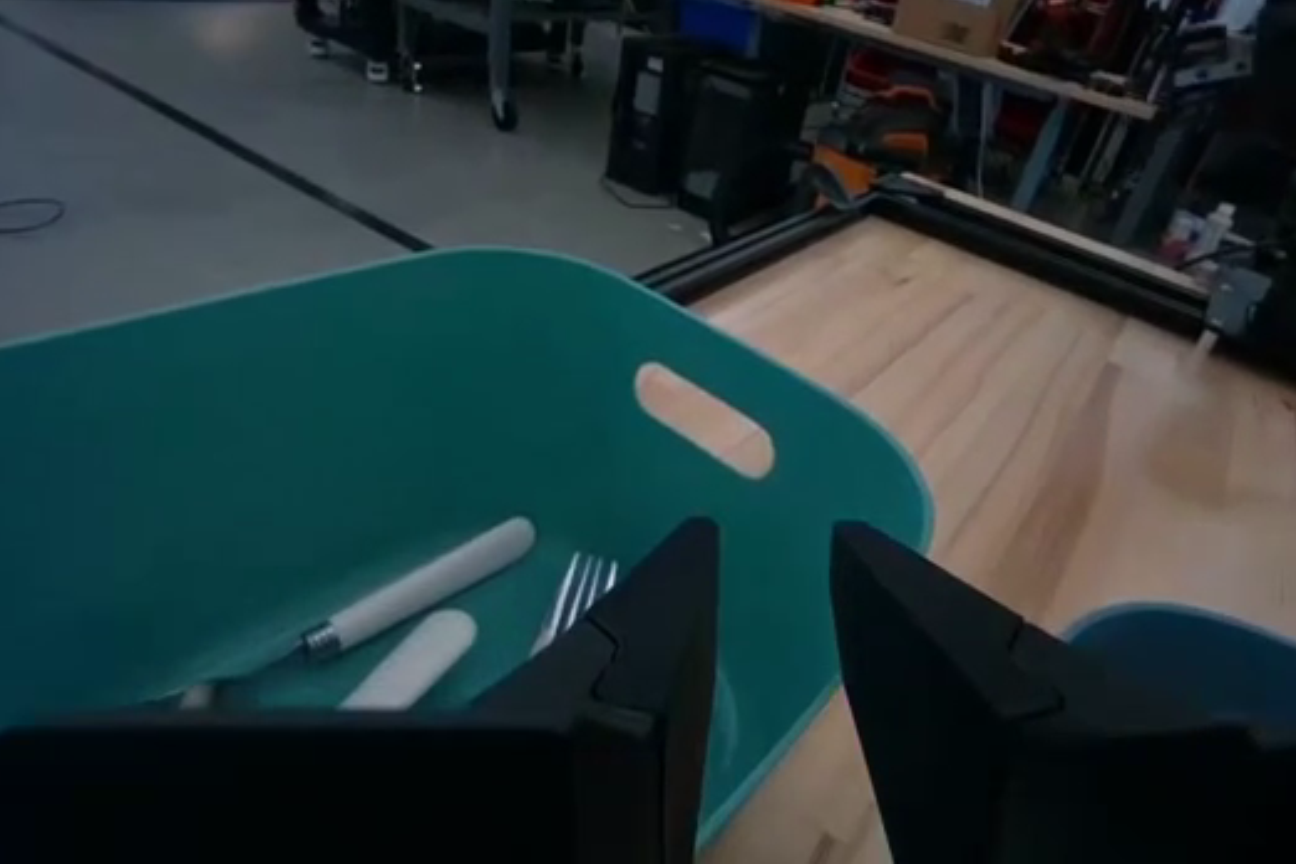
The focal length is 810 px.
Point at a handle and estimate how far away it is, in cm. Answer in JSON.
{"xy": [492, 552], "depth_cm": 30.1}
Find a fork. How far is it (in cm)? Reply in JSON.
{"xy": [579, 567], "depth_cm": 31.5}
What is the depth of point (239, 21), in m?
4.138
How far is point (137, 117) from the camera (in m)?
2.854
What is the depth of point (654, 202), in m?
3.135
